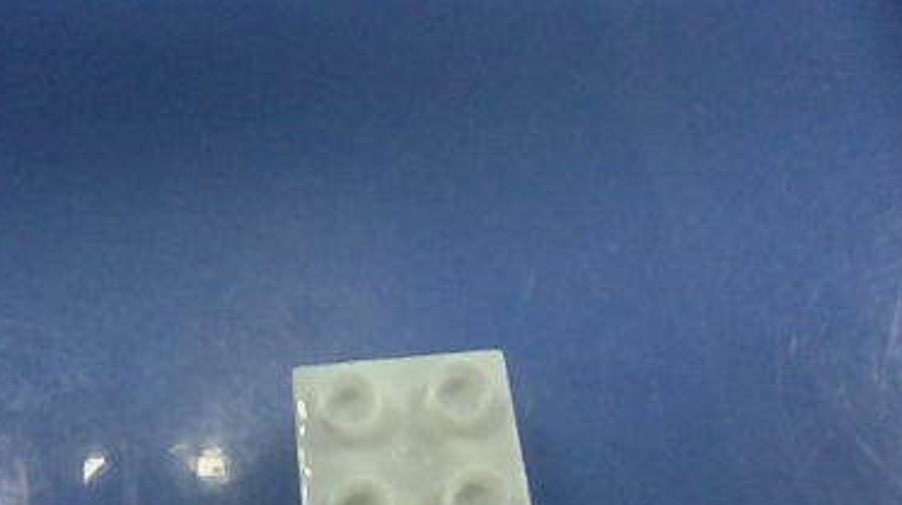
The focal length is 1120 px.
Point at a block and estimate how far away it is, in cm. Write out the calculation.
Location: (414, 486)
Edge pixels: (302, 476), (521, 458)
Apparent span = √((521 - 302)² + (476 - 458)²) = 220 px
Actual span ≈ 3.1 cm
Distance from the camera = focal length × actual span / apparent span = 1120 × 3.1 / 220 = 15.8 cm
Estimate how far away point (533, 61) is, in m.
0.22
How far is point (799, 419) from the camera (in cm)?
18.4
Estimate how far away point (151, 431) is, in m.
0.18
